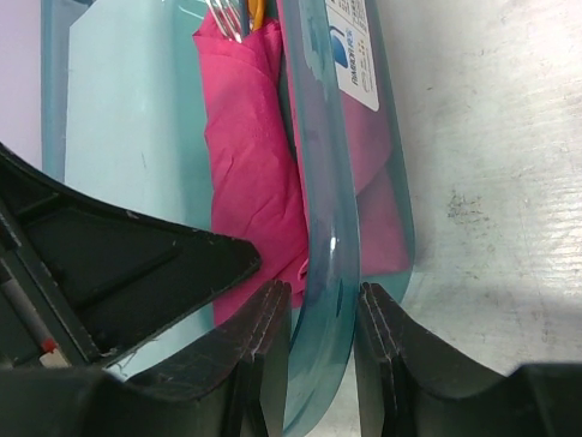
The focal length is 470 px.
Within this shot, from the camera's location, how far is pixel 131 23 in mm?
448

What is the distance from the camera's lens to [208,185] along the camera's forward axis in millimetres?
337

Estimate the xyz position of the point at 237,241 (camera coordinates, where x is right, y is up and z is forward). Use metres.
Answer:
(-0.024, -0.011, 0.214)

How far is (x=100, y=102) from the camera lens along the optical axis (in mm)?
491

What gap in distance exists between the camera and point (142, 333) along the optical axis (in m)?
0.18

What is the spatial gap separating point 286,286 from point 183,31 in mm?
300

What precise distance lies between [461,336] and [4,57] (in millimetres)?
578

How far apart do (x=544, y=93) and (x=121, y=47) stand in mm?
404

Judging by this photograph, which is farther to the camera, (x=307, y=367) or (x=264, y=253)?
(x=264, y=253)

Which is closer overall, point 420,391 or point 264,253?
point 420,391

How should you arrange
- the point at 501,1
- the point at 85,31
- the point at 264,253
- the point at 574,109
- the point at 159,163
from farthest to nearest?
the point at 85,31 > the point at 159,163 > the point at 264,253 > the point at 501,1 > the point at 574,109

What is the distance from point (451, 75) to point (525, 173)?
0.06m

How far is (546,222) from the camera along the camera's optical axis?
167 millimetres

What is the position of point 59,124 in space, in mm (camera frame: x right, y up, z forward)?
(-269, 110, 569)

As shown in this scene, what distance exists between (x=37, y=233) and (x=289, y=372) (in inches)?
4.30

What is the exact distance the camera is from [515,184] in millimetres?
177

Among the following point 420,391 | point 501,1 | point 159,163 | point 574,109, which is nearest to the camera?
point 420,391

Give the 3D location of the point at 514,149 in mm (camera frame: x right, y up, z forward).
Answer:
(87, 27, 178)

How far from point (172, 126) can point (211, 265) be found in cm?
20.8

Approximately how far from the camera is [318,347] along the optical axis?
0.457 feet

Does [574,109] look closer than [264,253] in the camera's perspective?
Yes

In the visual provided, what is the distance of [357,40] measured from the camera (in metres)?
0.18

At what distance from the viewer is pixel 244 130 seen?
0.841 feet
